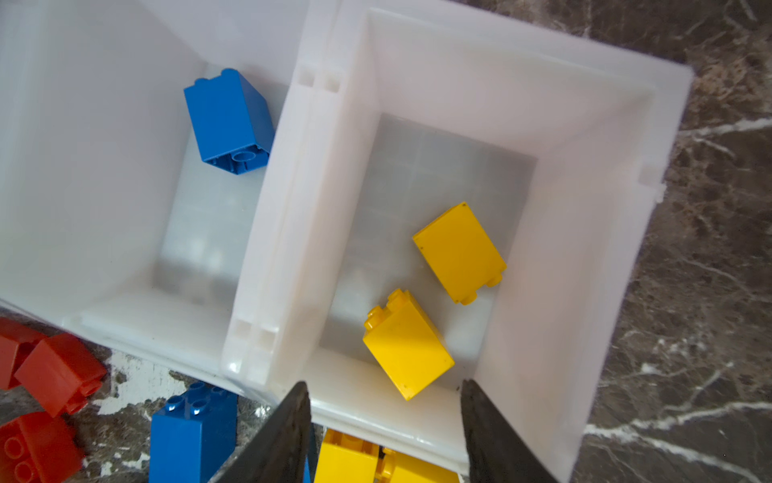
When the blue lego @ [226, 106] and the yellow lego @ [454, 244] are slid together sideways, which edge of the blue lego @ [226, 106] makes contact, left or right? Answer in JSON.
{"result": "right"}
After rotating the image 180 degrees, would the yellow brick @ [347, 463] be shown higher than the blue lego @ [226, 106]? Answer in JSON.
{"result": "yes"}
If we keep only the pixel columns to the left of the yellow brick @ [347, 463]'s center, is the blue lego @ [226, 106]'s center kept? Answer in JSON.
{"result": "yes"}
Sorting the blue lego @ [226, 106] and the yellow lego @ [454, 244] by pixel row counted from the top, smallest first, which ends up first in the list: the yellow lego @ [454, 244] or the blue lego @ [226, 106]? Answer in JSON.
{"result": "the blue lego"}
